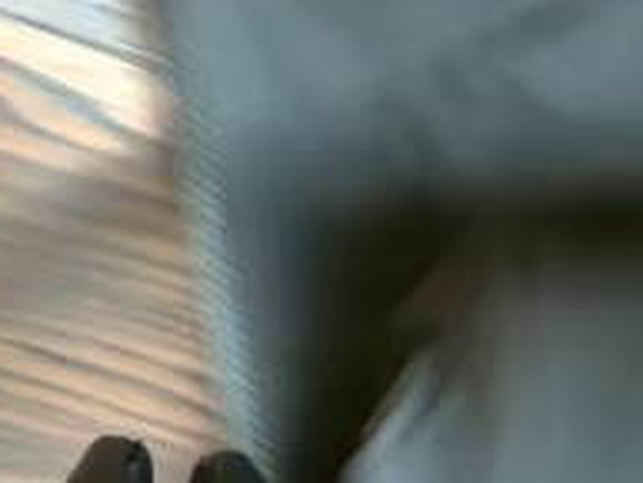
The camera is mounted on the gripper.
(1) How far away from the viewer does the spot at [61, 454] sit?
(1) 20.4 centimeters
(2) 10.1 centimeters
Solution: (1) 20.4 centimeters
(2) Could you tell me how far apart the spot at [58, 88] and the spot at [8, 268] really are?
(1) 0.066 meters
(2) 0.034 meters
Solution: (2) 0.034 meters
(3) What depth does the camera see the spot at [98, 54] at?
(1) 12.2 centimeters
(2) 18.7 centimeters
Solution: (2) 18.7 centimeters
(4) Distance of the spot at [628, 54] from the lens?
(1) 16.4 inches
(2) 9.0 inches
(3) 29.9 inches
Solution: (2) 9.0 inches
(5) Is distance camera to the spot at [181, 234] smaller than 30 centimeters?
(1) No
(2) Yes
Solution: (2) Yes
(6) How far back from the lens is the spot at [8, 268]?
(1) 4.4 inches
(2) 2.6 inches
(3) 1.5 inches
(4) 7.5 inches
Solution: (4) 7.5 inches
